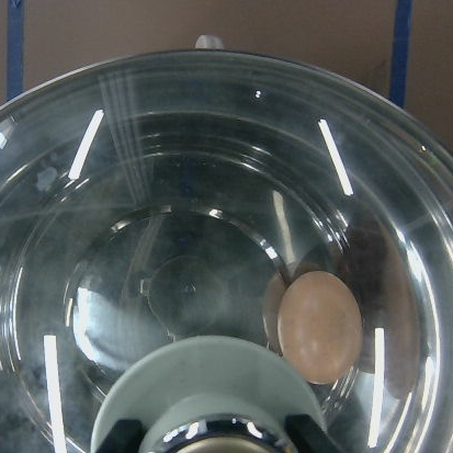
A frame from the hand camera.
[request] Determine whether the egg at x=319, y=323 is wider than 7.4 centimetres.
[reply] Nope.
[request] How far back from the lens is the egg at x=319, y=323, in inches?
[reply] 9.9 inches.
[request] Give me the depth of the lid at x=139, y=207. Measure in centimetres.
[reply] 25.3 centimetres.
